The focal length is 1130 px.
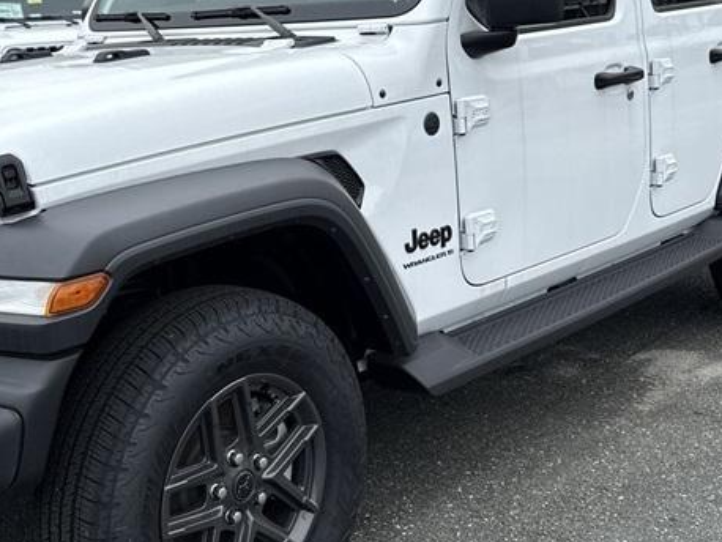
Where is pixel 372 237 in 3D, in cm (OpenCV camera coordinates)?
(3, -8, 277)

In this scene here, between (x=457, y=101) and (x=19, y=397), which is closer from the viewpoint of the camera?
(x=19, y=397)

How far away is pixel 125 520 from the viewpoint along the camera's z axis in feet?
7.50

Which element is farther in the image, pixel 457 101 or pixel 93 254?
pixel 457 101

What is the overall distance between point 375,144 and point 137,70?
65 cm

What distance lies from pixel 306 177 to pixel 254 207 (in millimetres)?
191

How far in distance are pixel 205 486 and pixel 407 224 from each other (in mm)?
893

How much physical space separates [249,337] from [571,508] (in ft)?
4.46

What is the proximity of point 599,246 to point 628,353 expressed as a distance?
1051 millimetres

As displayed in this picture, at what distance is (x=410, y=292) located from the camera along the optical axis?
3.02m

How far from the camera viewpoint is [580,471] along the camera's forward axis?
11.9 ft

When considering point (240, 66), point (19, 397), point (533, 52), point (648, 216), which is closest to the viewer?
point (19, 397)

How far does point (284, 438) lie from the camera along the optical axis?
2.70 meters

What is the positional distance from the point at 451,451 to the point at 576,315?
2.10 feet

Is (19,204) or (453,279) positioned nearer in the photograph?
(19,204)

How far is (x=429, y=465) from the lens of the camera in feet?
12.1

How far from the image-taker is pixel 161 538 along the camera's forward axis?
2399 mm

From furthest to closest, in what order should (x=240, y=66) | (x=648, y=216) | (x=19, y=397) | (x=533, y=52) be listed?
(x=648, y=216) > (x=533, y=52) > (x=240, y=66) > (x=19, y=397)

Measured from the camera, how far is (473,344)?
10.6 feet

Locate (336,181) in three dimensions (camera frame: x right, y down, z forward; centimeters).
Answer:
(-6, -22, 272)

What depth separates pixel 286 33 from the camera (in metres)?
3.15

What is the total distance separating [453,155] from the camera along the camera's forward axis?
10.2 feet

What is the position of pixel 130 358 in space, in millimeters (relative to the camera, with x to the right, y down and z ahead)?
(-484, 182, 2352)
